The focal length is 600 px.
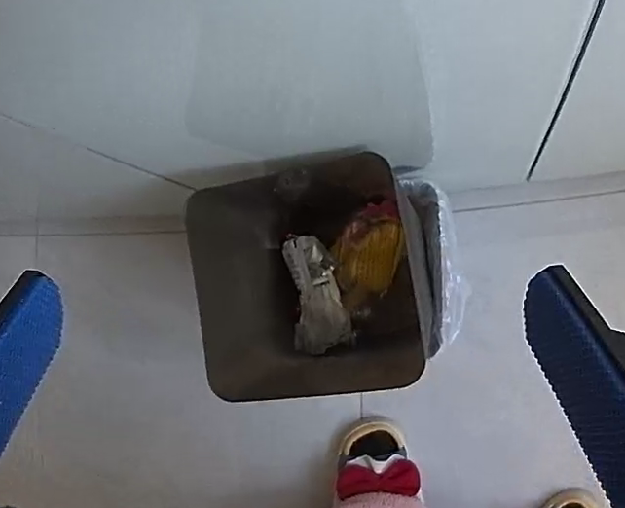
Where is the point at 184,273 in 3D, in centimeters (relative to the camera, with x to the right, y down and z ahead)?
(-20.1, 3.5, 93.9)

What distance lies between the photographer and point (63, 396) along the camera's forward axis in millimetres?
991

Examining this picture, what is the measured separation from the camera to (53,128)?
1.318ft

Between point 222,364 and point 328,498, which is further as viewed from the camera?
point 328,498

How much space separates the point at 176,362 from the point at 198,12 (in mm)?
771

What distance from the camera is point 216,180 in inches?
24.23

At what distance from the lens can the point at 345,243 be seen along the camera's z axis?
0.661m

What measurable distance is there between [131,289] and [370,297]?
1.519 ft

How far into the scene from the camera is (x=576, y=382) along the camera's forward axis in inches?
3.65

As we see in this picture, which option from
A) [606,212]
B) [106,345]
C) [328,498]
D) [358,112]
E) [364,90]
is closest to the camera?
[364,90]

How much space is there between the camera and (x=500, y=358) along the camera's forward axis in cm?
80.3

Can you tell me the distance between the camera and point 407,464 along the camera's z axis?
771 millimetres

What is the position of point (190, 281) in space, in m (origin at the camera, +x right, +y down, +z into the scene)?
(-0.191, 0.047, 0.938)

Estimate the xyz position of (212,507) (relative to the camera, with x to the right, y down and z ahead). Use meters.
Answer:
(-0.154, 0.421, 0.911)

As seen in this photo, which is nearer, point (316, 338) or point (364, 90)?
point (364, 90)

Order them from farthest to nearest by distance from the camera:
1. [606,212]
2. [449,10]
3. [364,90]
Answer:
[606,212], [364,90], [449,10]

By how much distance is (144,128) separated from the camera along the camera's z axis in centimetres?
41.3

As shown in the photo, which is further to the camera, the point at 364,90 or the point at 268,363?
the point at 268,363

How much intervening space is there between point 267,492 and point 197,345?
0.259 meters

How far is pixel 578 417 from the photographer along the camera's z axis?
3.62 inches

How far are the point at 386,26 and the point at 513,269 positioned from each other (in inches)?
24.07

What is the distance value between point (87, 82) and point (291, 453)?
70.2cm

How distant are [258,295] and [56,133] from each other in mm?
283
